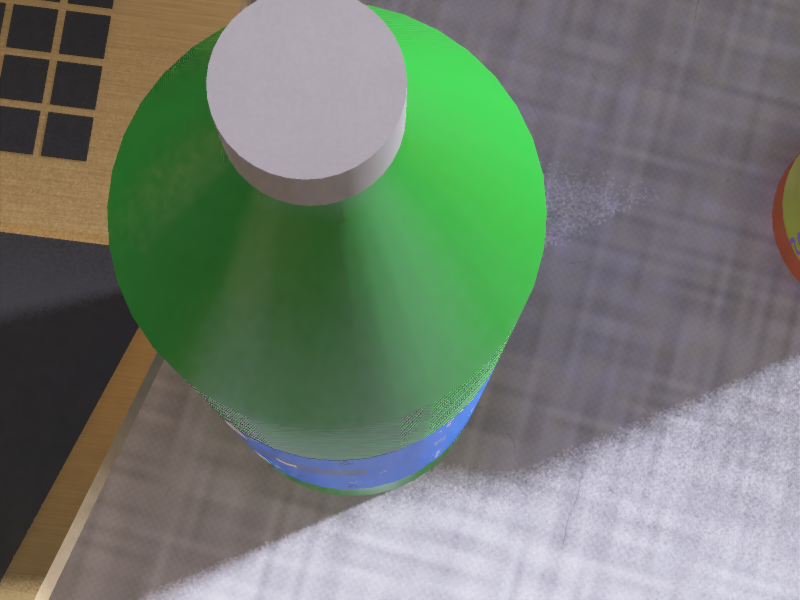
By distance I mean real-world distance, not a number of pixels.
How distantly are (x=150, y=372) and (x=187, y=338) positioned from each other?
0.519ft

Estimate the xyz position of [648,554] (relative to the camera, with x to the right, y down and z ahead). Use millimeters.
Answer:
(85, 87, 521)

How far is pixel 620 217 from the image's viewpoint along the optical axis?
0.543 m

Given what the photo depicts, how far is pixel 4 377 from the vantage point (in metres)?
0.423

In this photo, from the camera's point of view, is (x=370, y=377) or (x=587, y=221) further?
(x=587, y=221)

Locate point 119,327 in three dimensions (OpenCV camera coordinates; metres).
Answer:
(-0.085, 0.008, 0.460)

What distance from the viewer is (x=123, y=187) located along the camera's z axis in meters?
0.296

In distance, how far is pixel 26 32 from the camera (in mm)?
540

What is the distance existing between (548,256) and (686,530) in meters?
0.107

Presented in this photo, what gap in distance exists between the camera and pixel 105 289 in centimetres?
48.5

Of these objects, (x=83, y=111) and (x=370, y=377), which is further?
(x=83, y=111)

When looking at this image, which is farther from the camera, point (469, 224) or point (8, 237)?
point (8, 237)

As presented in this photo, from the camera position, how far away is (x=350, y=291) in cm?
26.3

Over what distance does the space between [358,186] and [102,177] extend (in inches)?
12.32

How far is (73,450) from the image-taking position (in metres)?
0.392

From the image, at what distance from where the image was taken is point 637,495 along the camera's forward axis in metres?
0.525

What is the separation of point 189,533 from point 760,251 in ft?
0.736
